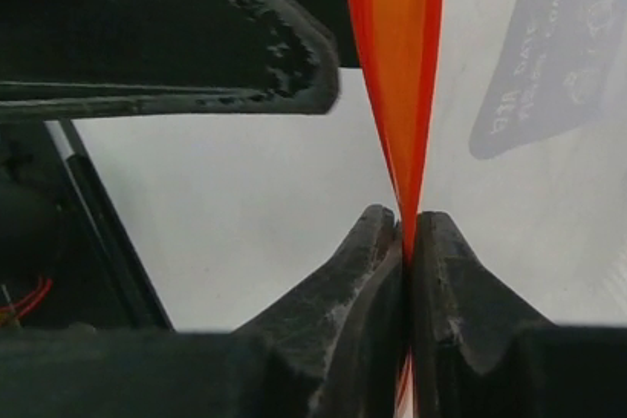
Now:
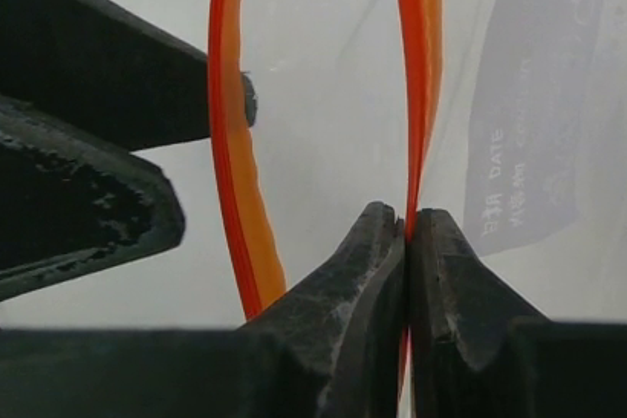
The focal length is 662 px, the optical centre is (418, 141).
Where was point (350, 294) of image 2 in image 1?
on the gripper
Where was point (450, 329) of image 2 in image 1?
on the gripper
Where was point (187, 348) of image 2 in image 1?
on the gripper
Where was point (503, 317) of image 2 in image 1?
on the gripper
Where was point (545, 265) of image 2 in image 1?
out of view
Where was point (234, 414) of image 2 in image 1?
on the gripper
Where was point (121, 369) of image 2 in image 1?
on the gripper
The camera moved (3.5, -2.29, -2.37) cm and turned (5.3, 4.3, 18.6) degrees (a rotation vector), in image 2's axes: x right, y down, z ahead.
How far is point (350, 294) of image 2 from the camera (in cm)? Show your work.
Match in image 1: it moves with the camera, so can't triangulate
Depth by eye ≈ 9.2 cm
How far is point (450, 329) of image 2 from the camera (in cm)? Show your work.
Match in image 1: it moves with the camera, so can't triangulate
Depth by eye ≈ 7.8 cm
